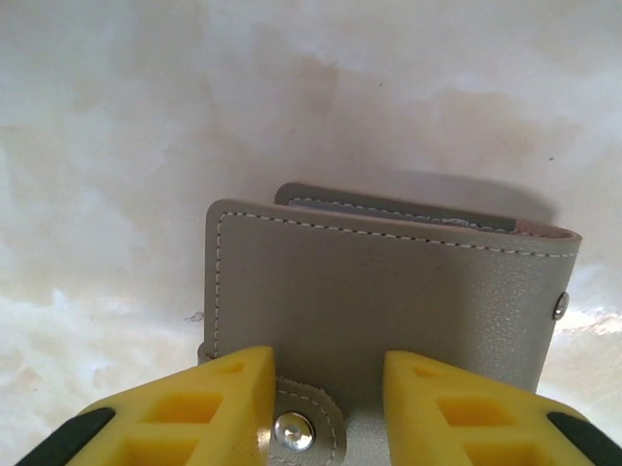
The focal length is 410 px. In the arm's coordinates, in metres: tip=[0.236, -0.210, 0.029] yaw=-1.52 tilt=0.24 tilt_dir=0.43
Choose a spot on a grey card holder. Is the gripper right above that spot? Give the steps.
Grey card holder: pixel (395, 300)
Where the gripper would land: (329, 369)
Offset right in the image ~ 0.015 m
Offset up in the image ~ 0.018 m
Image right, in the arm's axes = (cos(yaw), sin(yaw)) = (cos(-1.52), sin(-1.52)) = (0.051, -0.999)
Image up, in the arm's axes = (-sin(yaw), cos(yaw)) = (0.999, 0.051)
Move = offset right * image right + offset up * image up = 0.015 * (0.051, -0.999) + 0.018 * (0.999, 0.051) = (0.019, -0.014) m
New position = tip + move = (0.236, -0.210) + (0.019, -0.014) = (0.255, -0.224) m
Distance to move = sqrt(0.019**2 + (-0.014)**2) = 0.024 m
Lined up (within 0.02 m)? 0.024 >= 0.02, so no
